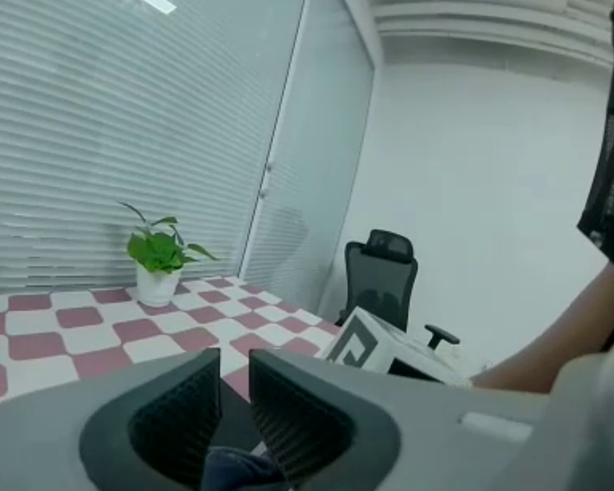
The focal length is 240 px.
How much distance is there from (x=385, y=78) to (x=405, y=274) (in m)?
1.651

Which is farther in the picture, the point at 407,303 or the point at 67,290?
the point at 407,303

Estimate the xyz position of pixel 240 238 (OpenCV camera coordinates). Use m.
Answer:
(-0.246, -0.026, 0.870)

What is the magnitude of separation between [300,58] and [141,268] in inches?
41.13

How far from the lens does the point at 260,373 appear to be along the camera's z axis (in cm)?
9.7

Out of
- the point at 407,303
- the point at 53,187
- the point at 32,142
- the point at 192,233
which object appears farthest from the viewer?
the point at 407,303

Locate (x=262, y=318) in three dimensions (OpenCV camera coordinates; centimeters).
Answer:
(-10.8, 18.7, 59.5)

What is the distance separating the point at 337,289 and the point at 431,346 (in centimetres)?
80.2

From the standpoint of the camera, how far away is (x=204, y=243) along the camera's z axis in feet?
2.370

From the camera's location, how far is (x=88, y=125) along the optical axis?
1.075ft

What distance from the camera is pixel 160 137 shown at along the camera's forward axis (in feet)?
1.601

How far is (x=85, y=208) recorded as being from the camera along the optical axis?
1.221ft

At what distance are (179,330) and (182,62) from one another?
660mm

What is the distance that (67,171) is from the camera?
31.7 cm

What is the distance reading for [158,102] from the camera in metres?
0.453

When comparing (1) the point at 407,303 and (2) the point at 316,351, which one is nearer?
(2) the point at 316,351

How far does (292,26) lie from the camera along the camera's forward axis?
2.606ft

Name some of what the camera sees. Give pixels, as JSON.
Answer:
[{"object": "cloth", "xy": [244, 475]}]
